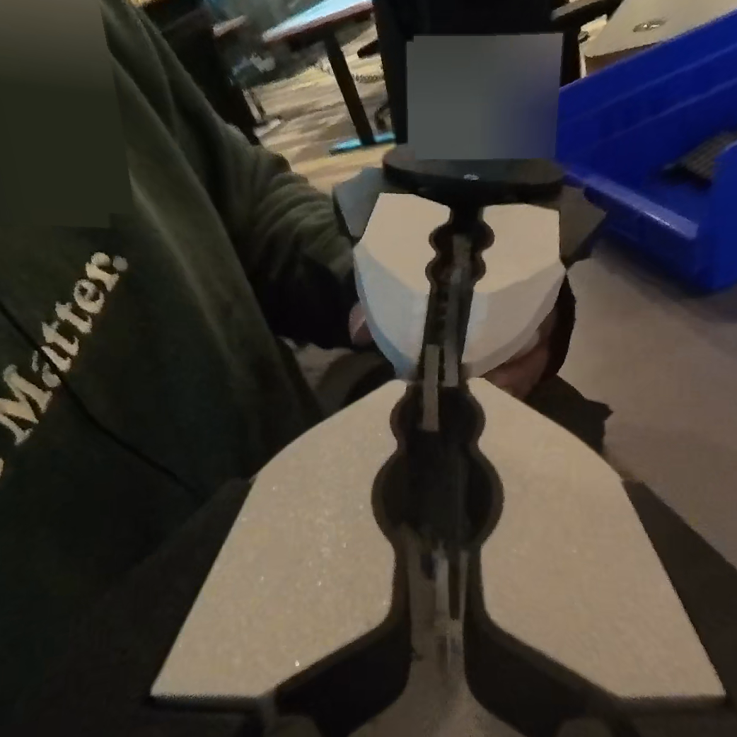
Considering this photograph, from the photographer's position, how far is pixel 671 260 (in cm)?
37.0

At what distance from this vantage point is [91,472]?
0.198 meters

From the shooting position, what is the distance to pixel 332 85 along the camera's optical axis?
456.3 cm

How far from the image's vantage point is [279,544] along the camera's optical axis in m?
0.083

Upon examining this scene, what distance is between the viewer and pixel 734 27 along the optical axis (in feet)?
1.553

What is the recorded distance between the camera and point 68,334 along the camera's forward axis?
0.676 ft

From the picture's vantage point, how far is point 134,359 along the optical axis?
8.79 inches

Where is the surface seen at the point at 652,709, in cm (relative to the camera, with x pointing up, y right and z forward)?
(-3.8, 3.1, 5.5)

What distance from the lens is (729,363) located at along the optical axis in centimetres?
31.4

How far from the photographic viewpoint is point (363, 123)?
328.0 centimetres
